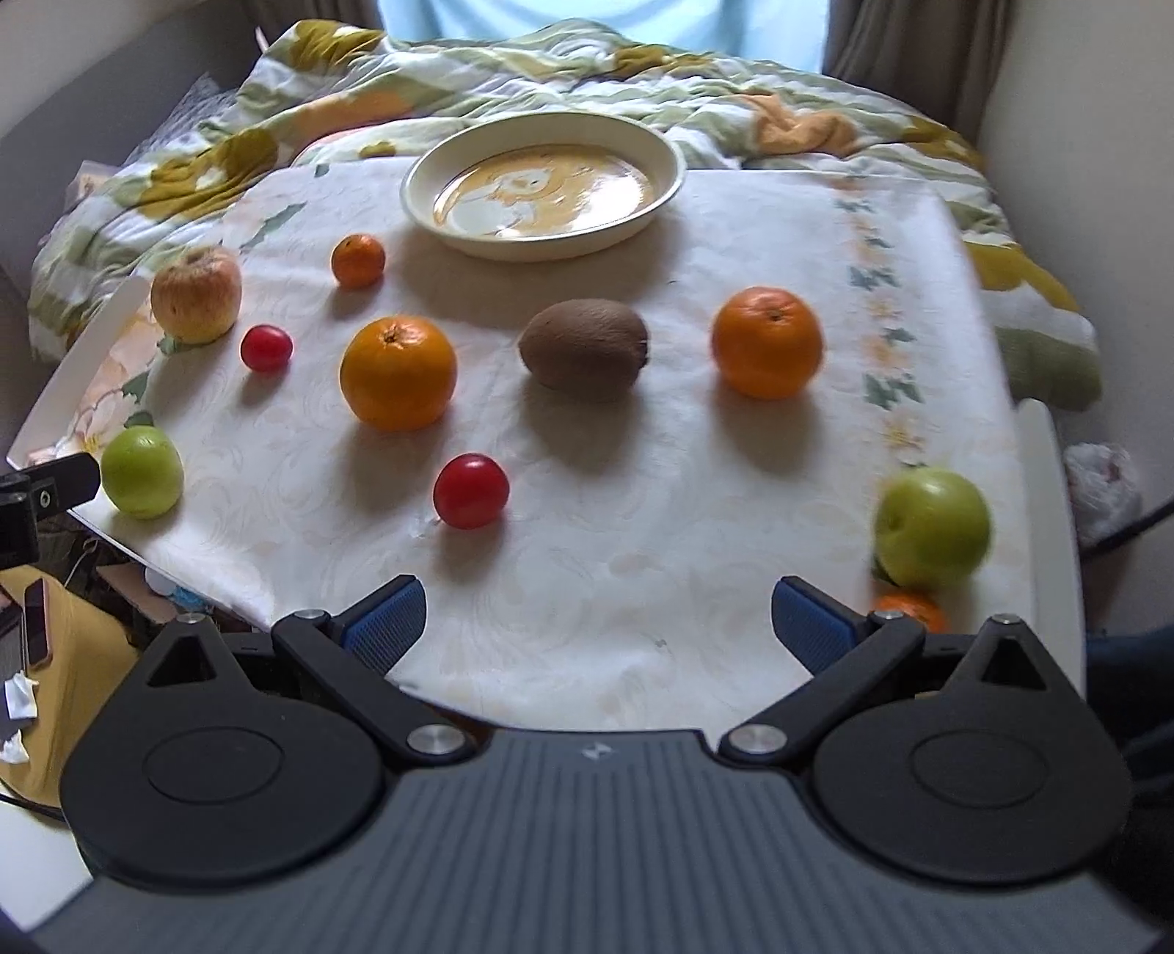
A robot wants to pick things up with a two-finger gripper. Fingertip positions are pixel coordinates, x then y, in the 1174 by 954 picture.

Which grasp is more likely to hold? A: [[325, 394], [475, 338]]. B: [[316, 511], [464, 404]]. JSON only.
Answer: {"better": "A", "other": "slips"}

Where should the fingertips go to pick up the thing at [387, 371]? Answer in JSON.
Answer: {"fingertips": [[335, 425], [476, 354]]}

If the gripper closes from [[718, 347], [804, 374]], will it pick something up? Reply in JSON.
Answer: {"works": false, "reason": "too_narrow"}

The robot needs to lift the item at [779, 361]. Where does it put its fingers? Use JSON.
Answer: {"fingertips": [[688, 337], [835, 386]]}

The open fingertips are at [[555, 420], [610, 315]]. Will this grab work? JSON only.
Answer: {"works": true}

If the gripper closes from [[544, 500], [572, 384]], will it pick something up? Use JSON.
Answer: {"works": false, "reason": "finger_hits_object"}

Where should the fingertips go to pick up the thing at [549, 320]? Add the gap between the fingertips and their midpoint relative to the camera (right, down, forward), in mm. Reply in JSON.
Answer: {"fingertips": [[522, 410], [651, 326]], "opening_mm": 82, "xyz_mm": [-1, -42, 265]}

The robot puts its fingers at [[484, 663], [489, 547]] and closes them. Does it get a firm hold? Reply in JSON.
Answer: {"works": false, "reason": "misses"}

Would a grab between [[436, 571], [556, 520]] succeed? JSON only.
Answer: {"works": false, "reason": "misses"}

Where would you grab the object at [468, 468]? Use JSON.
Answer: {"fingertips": [[419, 530], [533, 476]]}

